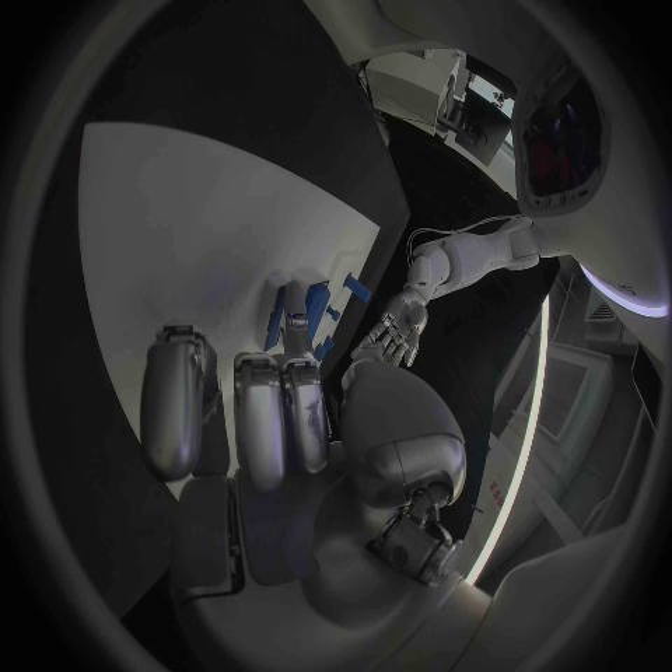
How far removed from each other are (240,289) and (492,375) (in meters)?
1.38

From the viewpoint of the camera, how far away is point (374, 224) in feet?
1.12

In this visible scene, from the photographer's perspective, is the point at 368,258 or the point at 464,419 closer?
the point at 368,258

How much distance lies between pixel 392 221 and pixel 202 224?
476 mm

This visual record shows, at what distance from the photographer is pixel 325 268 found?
24.7cm

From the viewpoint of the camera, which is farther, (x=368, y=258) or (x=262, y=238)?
(x=368, y=258)

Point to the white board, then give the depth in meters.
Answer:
(182, 238), 0.076 meters

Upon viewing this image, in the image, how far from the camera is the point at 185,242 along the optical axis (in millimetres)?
79

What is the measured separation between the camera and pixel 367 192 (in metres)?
0.24

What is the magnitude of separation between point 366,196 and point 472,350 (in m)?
1.08

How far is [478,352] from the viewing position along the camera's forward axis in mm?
936

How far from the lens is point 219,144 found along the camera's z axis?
66 millimetres

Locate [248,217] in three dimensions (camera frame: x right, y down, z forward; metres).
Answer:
(-0.055, -0.062, 0.109)

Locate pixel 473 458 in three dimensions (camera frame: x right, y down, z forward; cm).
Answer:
(96.8, 67.6, 95.9)

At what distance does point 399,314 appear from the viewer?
1.388 feet

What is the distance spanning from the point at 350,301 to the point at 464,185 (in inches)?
46.10

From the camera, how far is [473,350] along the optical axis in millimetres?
941

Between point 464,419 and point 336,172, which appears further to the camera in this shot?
point 464,419
